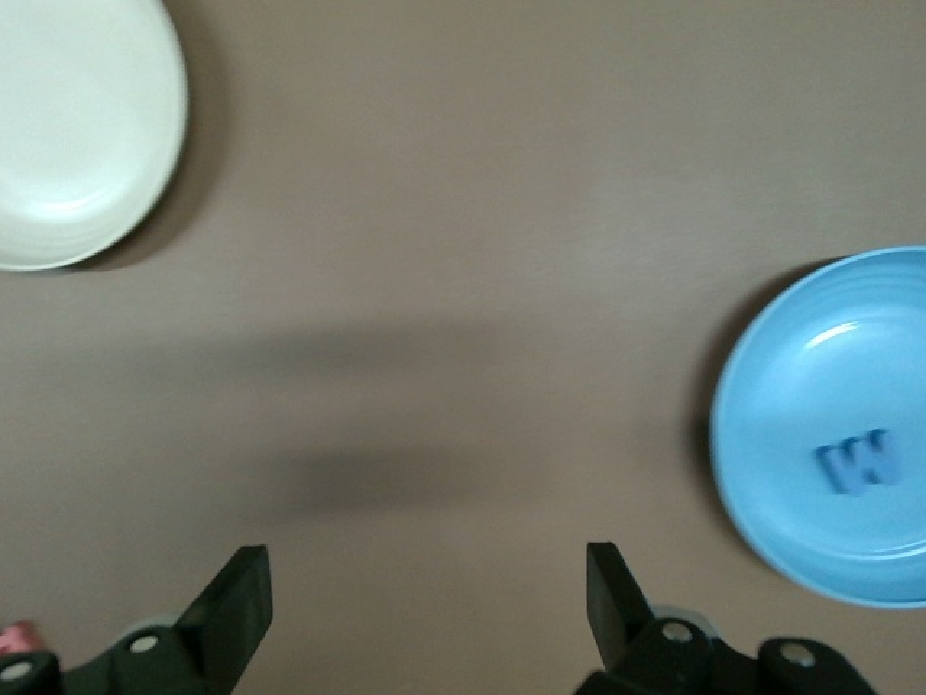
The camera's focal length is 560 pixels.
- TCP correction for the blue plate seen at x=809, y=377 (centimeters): right by 21 and up by 3
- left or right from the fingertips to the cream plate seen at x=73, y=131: left
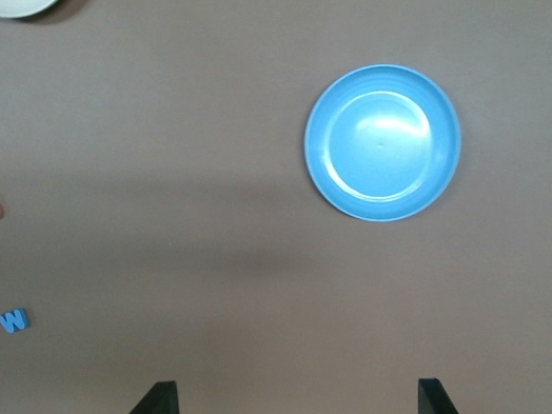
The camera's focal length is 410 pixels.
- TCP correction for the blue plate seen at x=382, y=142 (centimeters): right by 9 and up by 14
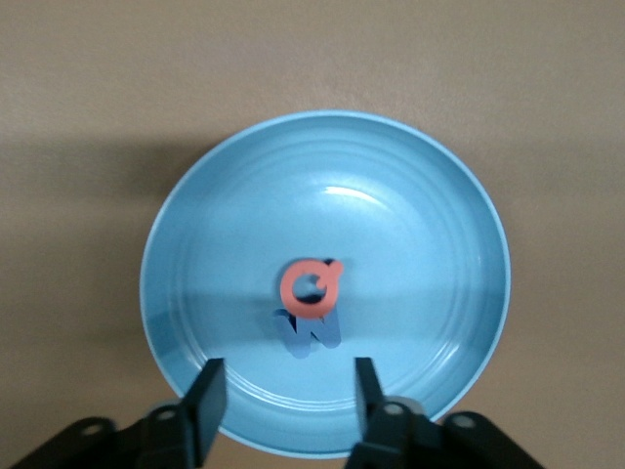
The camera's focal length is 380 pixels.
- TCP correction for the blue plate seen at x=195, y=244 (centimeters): left by 5 and up by 5
